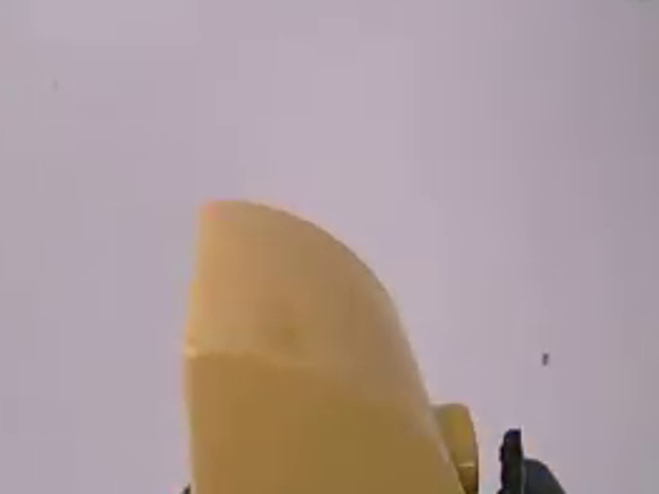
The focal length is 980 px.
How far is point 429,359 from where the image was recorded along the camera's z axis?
283mm

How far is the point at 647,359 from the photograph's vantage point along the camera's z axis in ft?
0.820

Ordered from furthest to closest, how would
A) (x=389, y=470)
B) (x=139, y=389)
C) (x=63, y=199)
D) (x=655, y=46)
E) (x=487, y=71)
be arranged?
(x=63, y=199), (x=139, y=389), (x=487, y=71), (x=655, y=46), (x=389, y=470)

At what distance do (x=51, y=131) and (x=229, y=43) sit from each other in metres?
0.092

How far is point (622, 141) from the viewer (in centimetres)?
26.6

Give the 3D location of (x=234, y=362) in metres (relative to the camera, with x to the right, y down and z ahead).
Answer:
(-0.007, 0.008, 0.070)

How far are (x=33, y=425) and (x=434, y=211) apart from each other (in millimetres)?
173

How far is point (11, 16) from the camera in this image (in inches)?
17.02

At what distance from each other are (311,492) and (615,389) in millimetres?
197

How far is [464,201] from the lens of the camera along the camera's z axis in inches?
11.35

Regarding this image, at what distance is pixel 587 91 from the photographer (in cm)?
27.5

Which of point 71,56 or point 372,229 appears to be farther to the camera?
point 71,56

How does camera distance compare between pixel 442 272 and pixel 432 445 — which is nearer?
pixel 432 445

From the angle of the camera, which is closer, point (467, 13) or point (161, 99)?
point (467, 13)

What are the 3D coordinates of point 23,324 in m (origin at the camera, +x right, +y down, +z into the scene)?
(-0.117, 0.029, 0.379)

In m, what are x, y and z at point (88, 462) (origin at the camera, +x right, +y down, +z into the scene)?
(-0.083, 0.074, 0.344)

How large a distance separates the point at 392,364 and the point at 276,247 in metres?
0.015

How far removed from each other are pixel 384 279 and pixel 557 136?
0.066m

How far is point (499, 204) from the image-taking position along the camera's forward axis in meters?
0.282

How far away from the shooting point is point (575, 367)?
0.259m

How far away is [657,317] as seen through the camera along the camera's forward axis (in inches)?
9.87

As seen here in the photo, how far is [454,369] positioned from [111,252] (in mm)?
147

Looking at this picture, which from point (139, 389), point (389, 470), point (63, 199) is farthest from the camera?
point (63, 199)
